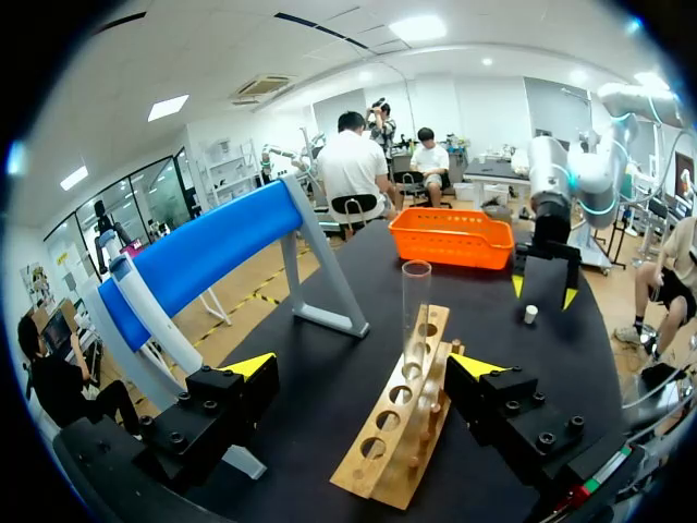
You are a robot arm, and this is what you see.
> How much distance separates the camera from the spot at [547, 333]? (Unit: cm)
Roughly 28.7 centimeters
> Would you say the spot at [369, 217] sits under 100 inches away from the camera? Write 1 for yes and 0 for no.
1
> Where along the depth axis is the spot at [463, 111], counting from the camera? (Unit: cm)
Roughly 363.9 centimeters
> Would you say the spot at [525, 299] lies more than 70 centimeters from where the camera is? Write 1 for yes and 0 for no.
0
